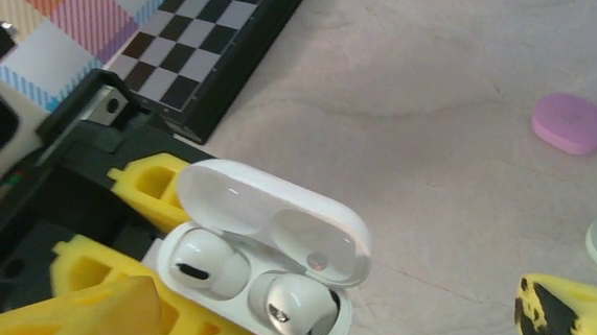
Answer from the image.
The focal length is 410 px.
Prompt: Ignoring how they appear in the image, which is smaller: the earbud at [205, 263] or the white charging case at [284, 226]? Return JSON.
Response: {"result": "earbud"}

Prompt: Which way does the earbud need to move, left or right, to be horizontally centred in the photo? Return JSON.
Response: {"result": "right"}

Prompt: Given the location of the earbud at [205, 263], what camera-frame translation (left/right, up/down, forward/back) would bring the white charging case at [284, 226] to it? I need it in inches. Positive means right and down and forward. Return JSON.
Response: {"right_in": -0.9, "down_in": 0.4, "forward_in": 0.2}

